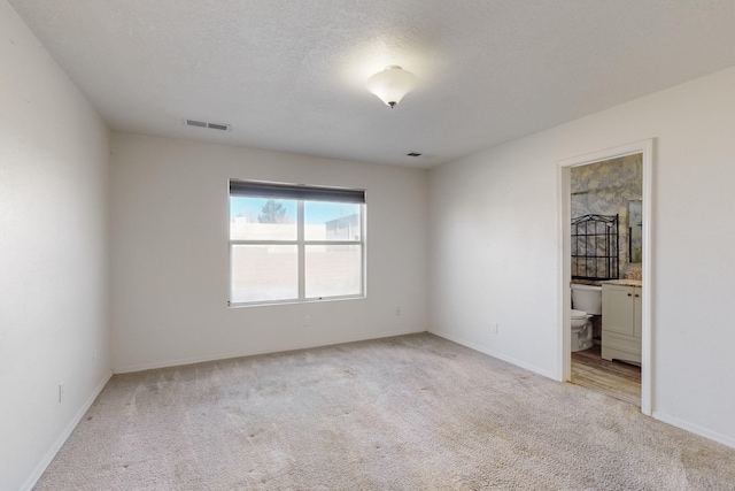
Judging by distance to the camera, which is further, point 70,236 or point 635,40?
point 70,236

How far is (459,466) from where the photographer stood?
210cm

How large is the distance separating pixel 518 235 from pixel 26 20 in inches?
166

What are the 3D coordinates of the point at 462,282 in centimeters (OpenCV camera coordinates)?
(129, 50, 471)

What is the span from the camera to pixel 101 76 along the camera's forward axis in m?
2.47

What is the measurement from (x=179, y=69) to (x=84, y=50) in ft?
1.71

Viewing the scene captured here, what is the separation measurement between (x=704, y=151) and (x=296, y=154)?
3.90 metres

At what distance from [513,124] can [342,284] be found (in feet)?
9.51

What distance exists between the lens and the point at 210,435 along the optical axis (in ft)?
8.02

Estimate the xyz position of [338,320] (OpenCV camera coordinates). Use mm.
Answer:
(-402, 1025, 4750)

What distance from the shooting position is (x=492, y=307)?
4219 millimetres

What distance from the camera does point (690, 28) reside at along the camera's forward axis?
1.90 metres

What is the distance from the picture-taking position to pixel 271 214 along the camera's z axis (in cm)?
442

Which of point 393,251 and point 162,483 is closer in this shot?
point 162,483

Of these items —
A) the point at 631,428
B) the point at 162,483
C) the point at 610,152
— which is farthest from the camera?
the point at 610,152

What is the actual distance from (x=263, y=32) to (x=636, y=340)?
4.57 metres

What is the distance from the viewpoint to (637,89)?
2639 millimetres

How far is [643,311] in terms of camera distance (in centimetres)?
280

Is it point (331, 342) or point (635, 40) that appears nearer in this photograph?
point (635, 40)

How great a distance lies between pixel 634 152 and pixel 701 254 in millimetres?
936

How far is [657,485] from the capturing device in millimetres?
1924

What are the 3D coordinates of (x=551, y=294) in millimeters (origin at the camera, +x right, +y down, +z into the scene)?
(1868, 500, 3504)

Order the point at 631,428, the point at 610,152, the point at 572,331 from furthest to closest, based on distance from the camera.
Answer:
the point at 572,331
the point at 610,152
the point at 631,428
